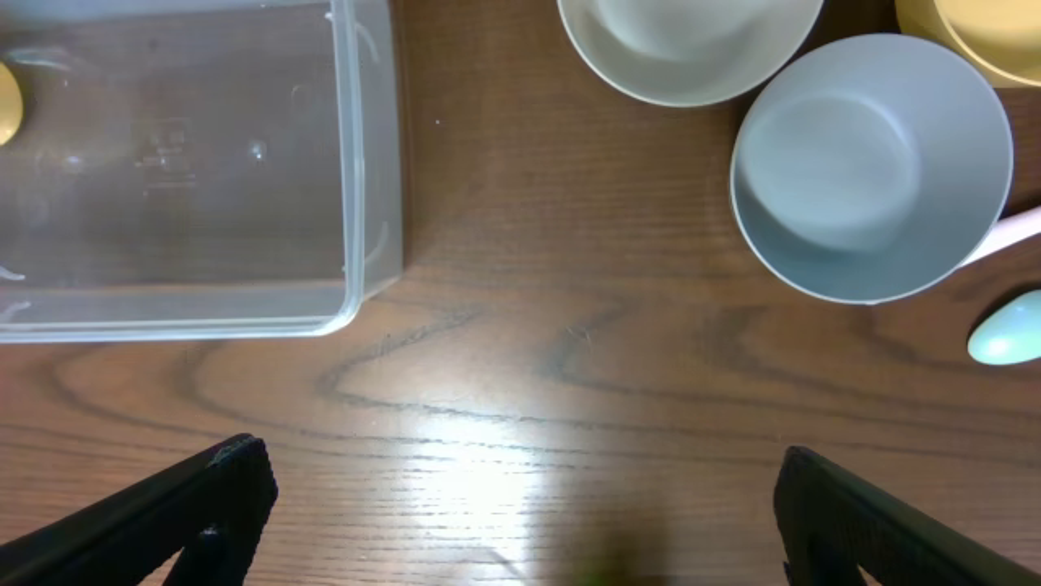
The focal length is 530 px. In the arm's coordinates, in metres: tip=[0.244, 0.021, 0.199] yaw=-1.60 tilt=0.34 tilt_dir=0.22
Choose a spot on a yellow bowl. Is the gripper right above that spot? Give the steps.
Yellow bowl: pixel (988, 30)
Going straight down, the gripper lands at: (550, 316)
Offset right in the picture ≈ 0.218 m
Offset up in the picture ≈ 0.150 m
Picture right, in the arm's axes = (cos(yaw), sin(yaw)) = (cos(-1.60), sin(-1.60)) = (-0.029, -1.000)
Picture up, in the arm's axes = (-sin(yaw), cos(yaw)) = (1.000, -0.029)
Move = offset right * picture right + offset up * picture up = 0.218 * (-0.029, -1.000) + 0.150 * (1.000, -0.029) = (0.144, -0.222) m
Target = tip + move = (0.244, 0.021) + (0.144, -0.222) = (0.388, -0.201) m
Distance to move = sqrt(0.144^2 + (-0.222)^2) = 0.265 m
Lined up (within 0.02 m)? 0.265 >= 0.02, so no
